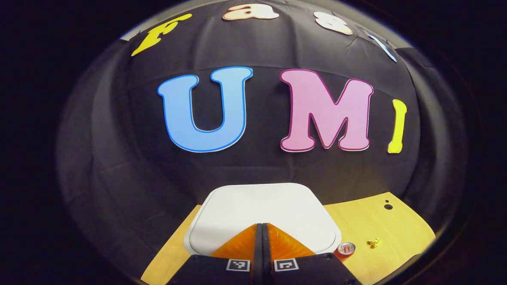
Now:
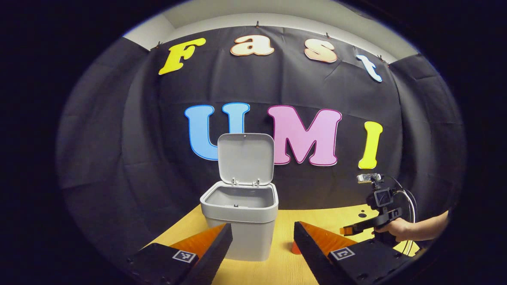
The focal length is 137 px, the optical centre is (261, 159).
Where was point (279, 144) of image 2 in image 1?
[300, 123]
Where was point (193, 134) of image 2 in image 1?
[171, 117]
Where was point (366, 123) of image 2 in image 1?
[394, 101]
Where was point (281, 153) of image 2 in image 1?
[303, 135]
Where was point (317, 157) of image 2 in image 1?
[348, 139]
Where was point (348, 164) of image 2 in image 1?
[378, 148]
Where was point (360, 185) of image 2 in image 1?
[388, 172]
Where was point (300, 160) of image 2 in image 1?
[327, 144]
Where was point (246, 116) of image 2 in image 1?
[248, 84]
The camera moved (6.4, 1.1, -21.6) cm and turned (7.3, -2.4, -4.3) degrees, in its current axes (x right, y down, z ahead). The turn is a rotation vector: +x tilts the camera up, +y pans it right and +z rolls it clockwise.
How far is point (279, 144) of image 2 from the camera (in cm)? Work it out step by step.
Same point in image 1: (300, 123)
Lens distortion: too large to triangulate
Depth by eye: about 64.2 cm
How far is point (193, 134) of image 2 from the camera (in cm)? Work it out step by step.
Same point in image 1: (171, 117)
Lens distortion: too large to triangulate
Depth by eye: about 62.8 cm
